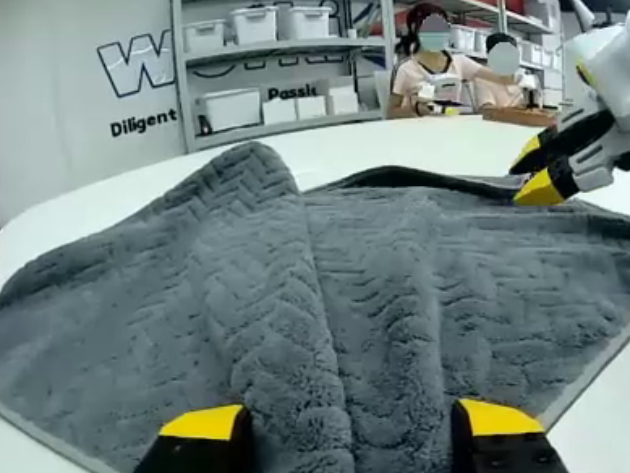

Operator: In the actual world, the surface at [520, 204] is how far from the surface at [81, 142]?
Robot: 110.0 inches
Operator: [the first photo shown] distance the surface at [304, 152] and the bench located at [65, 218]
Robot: 19.8 inches
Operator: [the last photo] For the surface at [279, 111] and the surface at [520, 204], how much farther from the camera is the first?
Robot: 80.2 inches
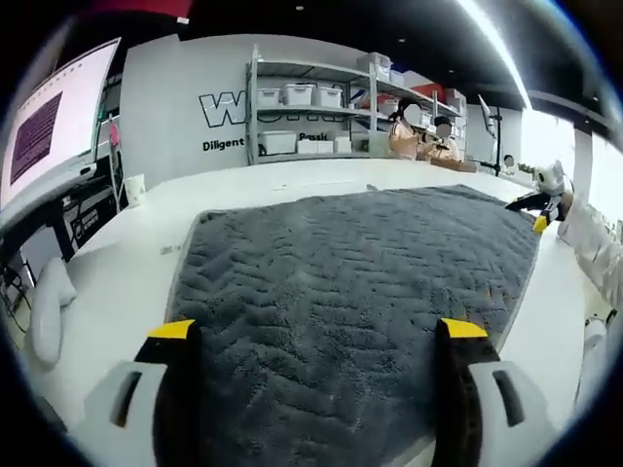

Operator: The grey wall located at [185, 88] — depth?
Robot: 65.6 inches
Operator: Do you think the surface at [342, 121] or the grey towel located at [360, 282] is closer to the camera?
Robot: the grey towel located at [360, 282]
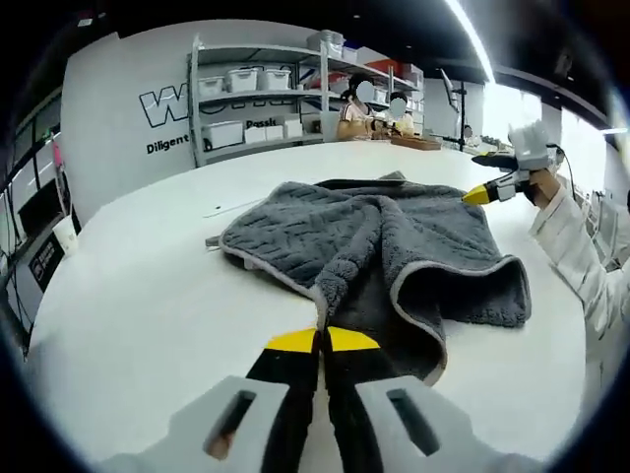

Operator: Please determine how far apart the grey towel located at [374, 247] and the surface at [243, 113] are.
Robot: 108.7 inches
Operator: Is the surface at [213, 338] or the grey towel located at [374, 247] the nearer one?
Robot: the surface at [213, 338]
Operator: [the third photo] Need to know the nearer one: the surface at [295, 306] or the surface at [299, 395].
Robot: the surface at [299, 395]
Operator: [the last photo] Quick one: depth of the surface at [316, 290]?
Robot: 5.3 inches
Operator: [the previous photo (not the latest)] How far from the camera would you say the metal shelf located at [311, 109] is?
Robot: 77.1 inches
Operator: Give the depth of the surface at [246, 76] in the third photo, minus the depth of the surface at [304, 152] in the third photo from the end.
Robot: 31.1 inches
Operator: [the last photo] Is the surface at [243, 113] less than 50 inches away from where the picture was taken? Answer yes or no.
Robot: no
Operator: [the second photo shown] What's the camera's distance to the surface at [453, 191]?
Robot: 16.9 inches
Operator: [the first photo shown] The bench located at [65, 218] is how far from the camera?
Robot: 20.9 inches
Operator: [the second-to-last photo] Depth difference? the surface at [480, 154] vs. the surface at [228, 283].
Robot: 140.2 inches
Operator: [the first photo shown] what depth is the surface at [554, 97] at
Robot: 142.0 inches
